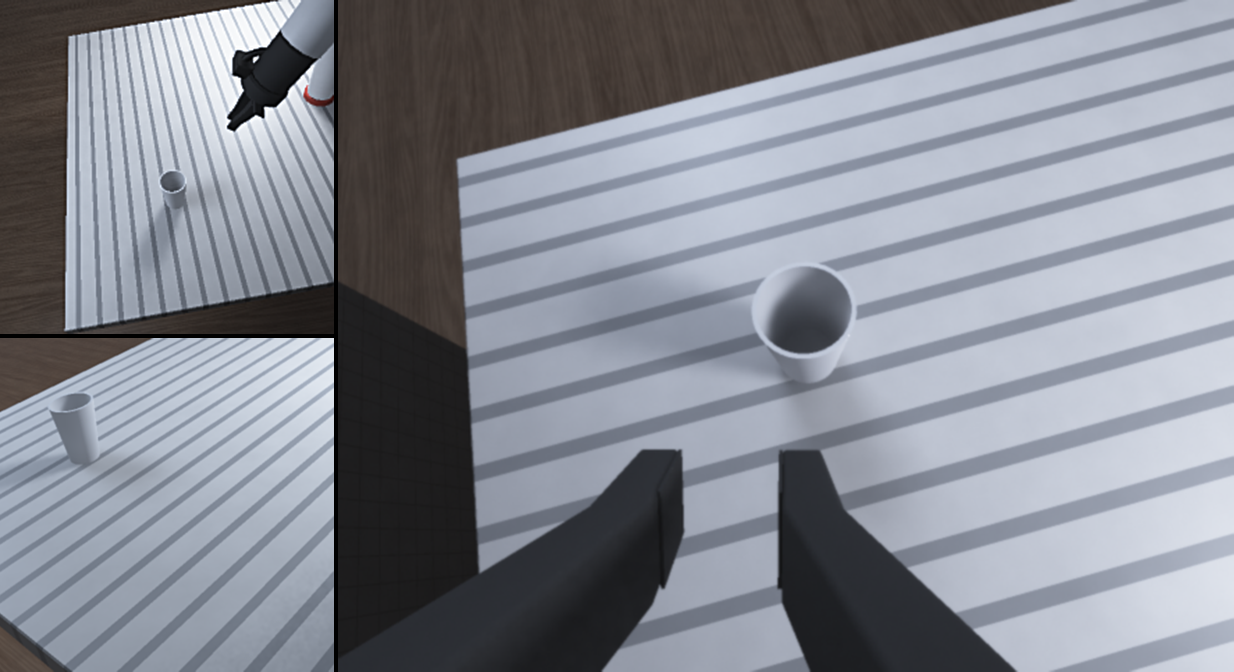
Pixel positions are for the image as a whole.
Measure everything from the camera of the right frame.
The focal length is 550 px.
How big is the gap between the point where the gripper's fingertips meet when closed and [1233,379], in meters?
0.452

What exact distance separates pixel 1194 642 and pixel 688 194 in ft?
1.623

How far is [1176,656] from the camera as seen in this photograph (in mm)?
348

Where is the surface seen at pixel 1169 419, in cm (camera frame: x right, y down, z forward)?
(27.8, 6.1, 39.8)

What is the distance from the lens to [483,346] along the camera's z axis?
0.455 meters

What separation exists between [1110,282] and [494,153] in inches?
22.03

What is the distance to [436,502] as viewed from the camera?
2.397 ft

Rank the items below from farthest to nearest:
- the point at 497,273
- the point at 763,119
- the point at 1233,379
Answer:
the point at 763,119 > the point at 497,273 > the point at 1233,379

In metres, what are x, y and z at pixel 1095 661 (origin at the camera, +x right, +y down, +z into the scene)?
(0.197, 0.207, 0.350)

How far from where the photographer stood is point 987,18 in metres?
1.443

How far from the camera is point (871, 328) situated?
43.8 cm

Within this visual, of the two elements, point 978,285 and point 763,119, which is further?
point 763,119

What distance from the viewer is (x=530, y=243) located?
48.7cm

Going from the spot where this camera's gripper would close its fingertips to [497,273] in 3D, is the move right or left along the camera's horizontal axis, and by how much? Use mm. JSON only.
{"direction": "left", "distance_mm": 240}

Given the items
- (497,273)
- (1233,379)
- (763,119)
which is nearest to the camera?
(1233,379)

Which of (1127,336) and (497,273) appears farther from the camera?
(497,273)

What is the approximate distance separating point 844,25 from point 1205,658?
1527 millimetres

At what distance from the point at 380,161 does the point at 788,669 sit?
5.330ft

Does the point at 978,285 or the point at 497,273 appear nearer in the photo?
the point at 978,285

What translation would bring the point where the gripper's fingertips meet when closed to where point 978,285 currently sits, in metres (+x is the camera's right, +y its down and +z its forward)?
(0.167, -0.071, 0.337)

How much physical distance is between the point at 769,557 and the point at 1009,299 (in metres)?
0.269

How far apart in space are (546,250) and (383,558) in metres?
0.427

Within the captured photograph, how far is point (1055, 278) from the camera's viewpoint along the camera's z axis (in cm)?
44.2

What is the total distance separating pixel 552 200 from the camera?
0.502m

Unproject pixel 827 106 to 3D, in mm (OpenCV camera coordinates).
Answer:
(39, -216, 518)

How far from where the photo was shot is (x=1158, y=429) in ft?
1.300
